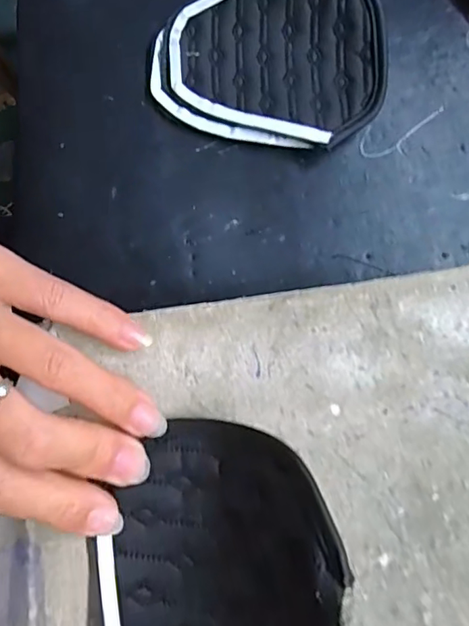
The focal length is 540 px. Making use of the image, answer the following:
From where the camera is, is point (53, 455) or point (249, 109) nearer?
point (53, 455)

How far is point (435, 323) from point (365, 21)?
0.135 meters

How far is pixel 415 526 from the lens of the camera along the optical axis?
0.218 meters

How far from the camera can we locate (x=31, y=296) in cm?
18.7

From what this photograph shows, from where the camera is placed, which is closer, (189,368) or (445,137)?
(189,368)

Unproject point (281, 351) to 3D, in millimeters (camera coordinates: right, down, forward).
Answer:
(15, 11, 218)

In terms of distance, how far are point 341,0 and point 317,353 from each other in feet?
0.514

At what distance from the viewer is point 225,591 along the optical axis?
200 millimetres

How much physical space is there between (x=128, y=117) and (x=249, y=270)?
9.2 centimetres

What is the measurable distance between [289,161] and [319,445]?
0.118 metres

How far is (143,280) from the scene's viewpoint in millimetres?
238

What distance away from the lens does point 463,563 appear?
218 millimetres

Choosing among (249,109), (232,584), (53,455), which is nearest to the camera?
(53,455)

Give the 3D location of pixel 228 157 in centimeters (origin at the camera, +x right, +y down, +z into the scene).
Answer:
(-0.3, -7.3, 24.8)

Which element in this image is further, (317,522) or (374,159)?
(374,159)

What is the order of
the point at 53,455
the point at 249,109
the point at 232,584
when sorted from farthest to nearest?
the point at 249,109 → the point at 232,584 → the point at 53,455

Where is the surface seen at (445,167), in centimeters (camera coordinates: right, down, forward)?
(9.2, -6.7, 25.4)

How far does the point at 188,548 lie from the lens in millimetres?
210

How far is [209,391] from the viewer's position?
0.215 metres

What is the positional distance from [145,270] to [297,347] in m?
0.070

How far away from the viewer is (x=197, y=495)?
8.30 inches

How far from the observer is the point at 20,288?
0.185 metres

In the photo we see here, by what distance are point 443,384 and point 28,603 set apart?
0.164 m
